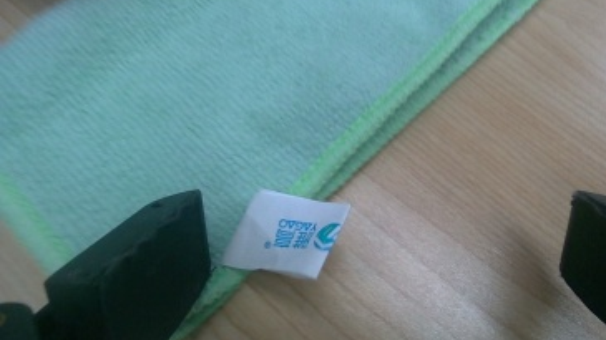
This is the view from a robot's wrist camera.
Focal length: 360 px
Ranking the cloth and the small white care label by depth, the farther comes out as the cloth.
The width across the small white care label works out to 2.7 cm.
